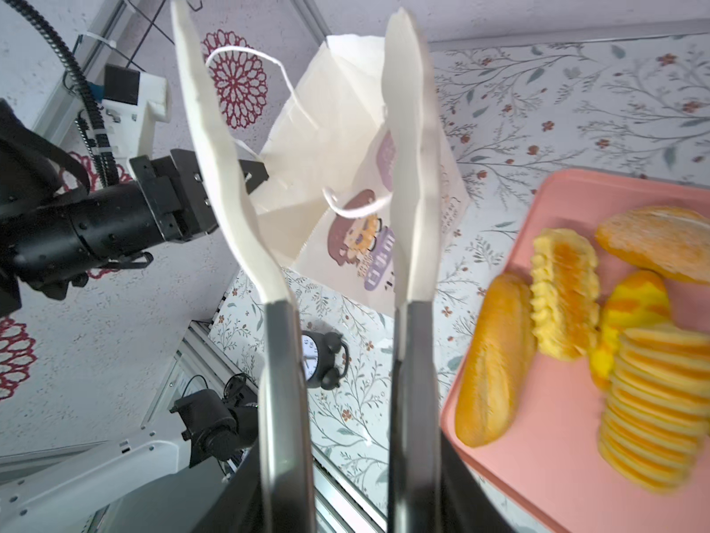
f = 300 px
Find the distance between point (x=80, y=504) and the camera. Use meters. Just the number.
0.329
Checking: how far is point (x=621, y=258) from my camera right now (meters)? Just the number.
0.341
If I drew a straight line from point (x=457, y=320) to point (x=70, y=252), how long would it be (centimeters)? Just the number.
42.8
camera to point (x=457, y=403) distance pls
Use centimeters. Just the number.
36.4
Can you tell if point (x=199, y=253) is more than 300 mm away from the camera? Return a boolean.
True
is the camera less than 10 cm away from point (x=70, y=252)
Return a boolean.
False
